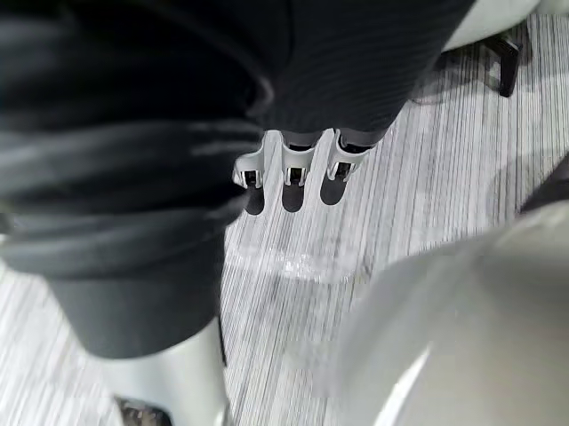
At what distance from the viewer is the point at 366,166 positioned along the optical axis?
0.619 metres

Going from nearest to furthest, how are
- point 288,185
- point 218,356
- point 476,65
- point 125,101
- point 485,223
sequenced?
point 125,101, point 218,356, point 288,185, point 485,223, point 476,65

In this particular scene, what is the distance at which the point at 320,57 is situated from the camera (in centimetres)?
5.3

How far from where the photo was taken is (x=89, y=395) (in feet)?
2.200

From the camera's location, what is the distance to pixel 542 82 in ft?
1.821

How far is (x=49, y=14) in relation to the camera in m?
0.033

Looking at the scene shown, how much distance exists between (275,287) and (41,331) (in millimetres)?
770

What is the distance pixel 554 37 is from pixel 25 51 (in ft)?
3.076

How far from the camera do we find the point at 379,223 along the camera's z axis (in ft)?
1.861

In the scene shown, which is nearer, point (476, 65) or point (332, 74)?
point (332, 74)

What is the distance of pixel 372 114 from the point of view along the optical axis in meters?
0.076

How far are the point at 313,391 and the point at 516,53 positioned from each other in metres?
0.749

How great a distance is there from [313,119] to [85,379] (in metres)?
0.909

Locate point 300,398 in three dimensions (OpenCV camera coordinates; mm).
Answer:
(45, 333, 510)

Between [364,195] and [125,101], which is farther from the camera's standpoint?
[364,195]

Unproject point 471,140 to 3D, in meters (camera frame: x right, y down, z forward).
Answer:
(0.409, -0.174, 0.563)

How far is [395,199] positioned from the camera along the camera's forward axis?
1.880ft

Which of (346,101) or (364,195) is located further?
(364,195)

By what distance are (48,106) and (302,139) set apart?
8.6 centimetres

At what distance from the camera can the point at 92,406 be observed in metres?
0.657

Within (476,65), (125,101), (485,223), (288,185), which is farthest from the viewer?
(476,65)

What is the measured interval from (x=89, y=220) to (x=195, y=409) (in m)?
0.048

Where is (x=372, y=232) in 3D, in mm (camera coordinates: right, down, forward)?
(200, 19, 567)
